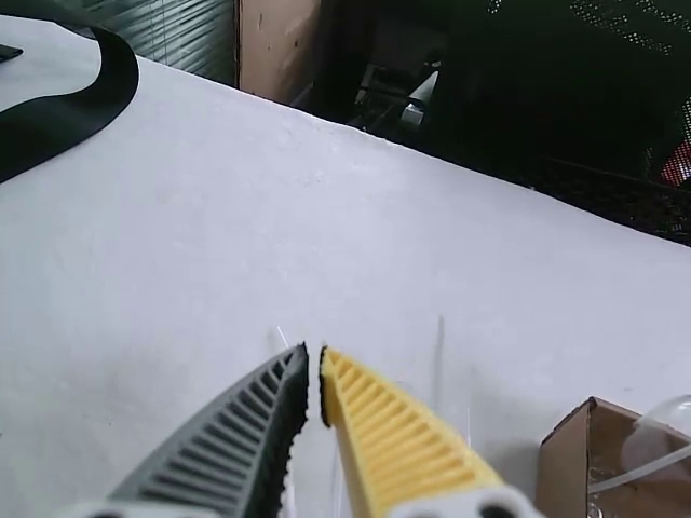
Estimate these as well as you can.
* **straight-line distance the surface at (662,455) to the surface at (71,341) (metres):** 0.278
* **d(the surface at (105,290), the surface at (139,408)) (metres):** 0.080
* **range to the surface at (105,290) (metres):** 0.284
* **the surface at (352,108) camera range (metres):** 1.686
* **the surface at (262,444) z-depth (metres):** 0.094
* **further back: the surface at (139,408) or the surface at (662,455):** surface at (139,408)
